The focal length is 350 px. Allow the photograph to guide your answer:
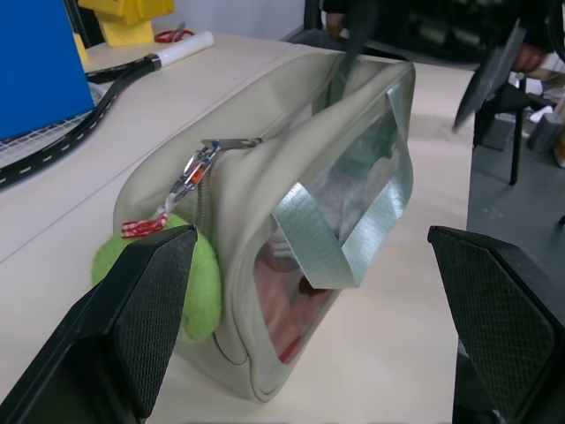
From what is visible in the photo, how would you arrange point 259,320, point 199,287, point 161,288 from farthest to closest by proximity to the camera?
1. point 259,320
2. point 199,287
3. point 161,288

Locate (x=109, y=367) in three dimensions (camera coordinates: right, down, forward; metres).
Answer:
(-0.030, 0.026, 0.059)

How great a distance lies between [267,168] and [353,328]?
0.162 meters

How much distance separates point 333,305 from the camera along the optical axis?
27.8 cm

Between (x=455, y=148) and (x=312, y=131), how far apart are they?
368 mm

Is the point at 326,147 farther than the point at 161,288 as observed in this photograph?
Yes

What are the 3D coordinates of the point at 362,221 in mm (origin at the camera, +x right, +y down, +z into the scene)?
(53, 5, 235)

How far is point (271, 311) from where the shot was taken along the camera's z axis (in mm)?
190

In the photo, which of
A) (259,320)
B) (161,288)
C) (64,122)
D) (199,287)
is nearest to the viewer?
(161,288)

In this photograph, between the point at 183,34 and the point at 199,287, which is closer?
the point at 199,287

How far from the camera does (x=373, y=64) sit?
24.3 centimetres

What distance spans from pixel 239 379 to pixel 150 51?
2.535ft

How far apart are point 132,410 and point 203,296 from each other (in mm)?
68

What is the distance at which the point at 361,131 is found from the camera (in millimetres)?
211

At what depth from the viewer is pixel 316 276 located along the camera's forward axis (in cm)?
18.8

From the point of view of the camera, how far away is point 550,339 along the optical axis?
0.059m

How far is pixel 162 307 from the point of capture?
0.077 m

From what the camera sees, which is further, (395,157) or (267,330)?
(395,157)

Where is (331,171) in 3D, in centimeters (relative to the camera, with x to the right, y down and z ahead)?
(2.7, -2.4, 19.8)

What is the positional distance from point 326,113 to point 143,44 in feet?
2.518

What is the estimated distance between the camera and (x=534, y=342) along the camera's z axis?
61mm

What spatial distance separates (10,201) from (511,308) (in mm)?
469

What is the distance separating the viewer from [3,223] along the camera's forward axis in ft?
1.160
